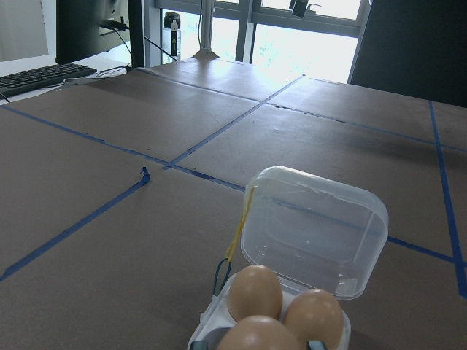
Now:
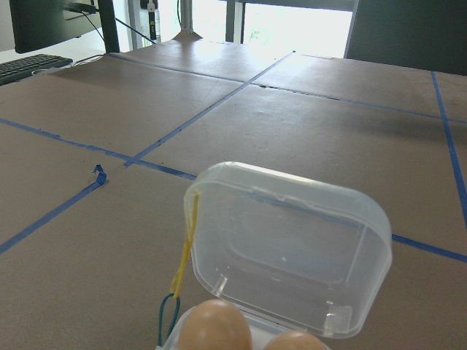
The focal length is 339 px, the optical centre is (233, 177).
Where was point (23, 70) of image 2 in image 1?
[53, 77]
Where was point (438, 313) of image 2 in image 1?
[422, 297]
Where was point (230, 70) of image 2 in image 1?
[247, 89]
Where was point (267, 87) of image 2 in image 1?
[280, 107]
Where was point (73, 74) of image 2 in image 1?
[106, 86]
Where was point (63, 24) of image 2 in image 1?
[98, 39]
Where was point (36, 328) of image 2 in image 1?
[110, 288]
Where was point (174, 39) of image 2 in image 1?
[193, 57]
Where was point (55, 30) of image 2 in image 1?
[90, 43]
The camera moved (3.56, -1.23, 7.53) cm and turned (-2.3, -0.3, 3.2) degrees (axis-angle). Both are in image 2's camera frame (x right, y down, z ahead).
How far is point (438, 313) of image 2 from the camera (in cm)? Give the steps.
Same point in image 1: (422, 297)
Lens distortion: small
With the camera's turn undone = (422, 297) rotated by (2.3, 0.3, -3.2) degrees = (428, 272)
Disparity in y = 272 − 313 = -41 px
Pixels from centre = 272 − 177 = 95 px
Depth = (focal length × move down − pixels from centre × move ahead) / disparity = (339 × (-1.23) − 95 × 7.53) / (-41) = (-416.97 − 715.35) / (-41) = -1132.32 / (-41) = 27.6 cm
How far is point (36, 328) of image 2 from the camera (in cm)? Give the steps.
Same point in image 1: (110, 288)
Lens distortion: small
With the camera's turn undone = (110, 288) rotated by (2.3, 0.3, -3.2) degrees = (119, 279)
Disparity in x = 119 − 36 = 83 px
Pixels from centre = 119 − 233 = -114 px
Depth = (focal length × move right − pixels from centre × move ahead) / disparity = (339 × 3.56 − (-114) × 7.53) / 83 = (1206.84 − (-858.42)) / 83 = 2065.26 / 83 = 24.9 cm
